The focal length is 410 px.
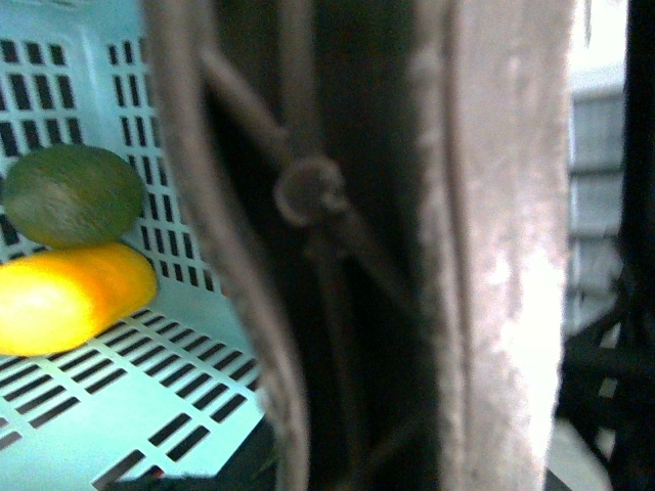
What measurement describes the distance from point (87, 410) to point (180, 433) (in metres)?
0.06

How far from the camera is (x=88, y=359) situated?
261mm

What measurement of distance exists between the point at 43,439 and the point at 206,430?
85 mm

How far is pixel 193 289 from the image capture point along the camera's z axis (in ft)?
0.95

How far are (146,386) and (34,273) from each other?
0.09m

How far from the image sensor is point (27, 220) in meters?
0.23

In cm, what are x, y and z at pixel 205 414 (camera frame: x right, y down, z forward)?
(-6.8, 9.1, 22.5)

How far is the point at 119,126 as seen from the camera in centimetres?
27.6

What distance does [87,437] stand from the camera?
0.703 ft

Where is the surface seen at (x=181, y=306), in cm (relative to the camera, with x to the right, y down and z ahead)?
(-10.6, 4.0, 29.8)

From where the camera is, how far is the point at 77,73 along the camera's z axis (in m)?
0.26

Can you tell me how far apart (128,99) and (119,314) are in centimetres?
14.2

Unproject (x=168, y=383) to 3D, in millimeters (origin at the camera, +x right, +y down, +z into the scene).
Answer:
(-96, 80, 246)

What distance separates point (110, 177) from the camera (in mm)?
252

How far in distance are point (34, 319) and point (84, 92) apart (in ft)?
0.49

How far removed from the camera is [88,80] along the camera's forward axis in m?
0.27

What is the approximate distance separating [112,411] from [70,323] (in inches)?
2.27

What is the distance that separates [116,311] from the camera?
0.26m
